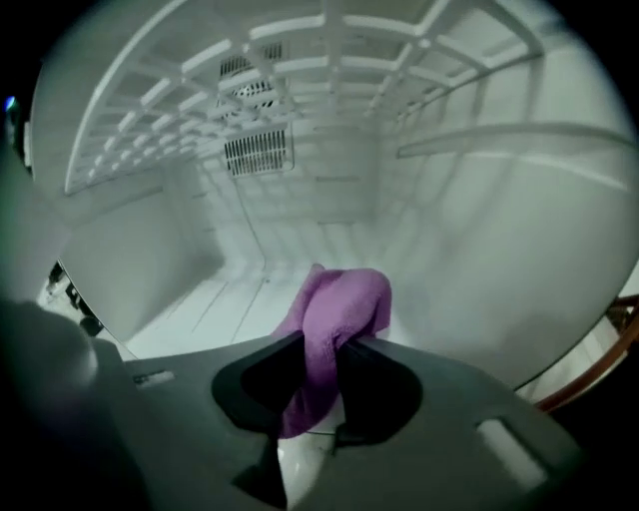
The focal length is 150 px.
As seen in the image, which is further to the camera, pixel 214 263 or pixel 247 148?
pixel 214 263

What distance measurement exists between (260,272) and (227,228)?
91 mm

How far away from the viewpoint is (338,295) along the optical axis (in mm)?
95

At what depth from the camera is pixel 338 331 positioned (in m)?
0.08

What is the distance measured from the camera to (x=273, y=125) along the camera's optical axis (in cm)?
14.0

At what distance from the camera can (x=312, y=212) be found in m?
0.20

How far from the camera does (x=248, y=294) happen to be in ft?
0.67

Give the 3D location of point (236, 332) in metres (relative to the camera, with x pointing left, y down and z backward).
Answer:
(0.105, 0.092, -0.158)

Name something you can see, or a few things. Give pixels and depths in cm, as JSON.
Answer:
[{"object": "fridge", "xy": [229, 300], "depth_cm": 19.5}, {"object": "purple cloth", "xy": [338, 310], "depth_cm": 8.7}]

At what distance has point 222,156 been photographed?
0.16m

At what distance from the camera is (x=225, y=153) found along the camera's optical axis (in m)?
0.16

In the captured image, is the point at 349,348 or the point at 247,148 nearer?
the point at 349,348

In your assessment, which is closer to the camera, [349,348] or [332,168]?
[349,348]

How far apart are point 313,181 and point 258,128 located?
96 millimetres

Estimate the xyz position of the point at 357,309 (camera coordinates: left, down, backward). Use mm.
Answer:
(-22, 32, -86)

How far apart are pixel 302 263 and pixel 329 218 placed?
0.09 m

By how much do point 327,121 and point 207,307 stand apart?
290 millimetres

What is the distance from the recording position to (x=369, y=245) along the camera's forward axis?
8.16 inches
